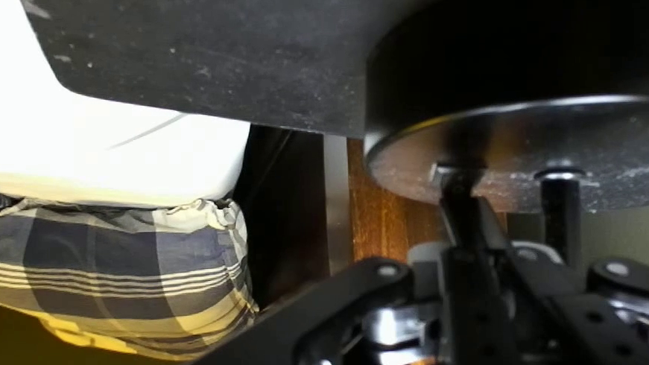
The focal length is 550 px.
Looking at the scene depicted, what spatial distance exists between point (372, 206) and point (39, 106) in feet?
0.910

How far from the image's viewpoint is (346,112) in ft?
0.682

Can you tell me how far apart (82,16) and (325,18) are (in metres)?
0.065

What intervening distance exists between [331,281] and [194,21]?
0.082m

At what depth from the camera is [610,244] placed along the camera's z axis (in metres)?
0.556

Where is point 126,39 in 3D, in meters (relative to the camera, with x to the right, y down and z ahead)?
(-0.057, -0.041, 0.161)

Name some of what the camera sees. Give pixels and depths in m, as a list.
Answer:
- stem (560,218): 0.154 m

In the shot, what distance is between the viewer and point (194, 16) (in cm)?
14.8

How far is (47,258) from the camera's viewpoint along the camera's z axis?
67.5cm

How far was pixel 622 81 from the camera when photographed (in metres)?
0.107

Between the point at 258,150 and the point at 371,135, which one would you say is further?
the point at 258,150

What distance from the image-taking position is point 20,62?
16.27 inches

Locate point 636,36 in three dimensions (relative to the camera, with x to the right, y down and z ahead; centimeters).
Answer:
(6.5, -3.1, 10.9)

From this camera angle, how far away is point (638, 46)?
0.109 m

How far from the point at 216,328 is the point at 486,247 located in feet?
2.622

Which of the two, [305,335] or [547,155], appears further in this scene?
[547,155]

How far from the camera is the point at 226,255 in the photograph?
0.703 metres
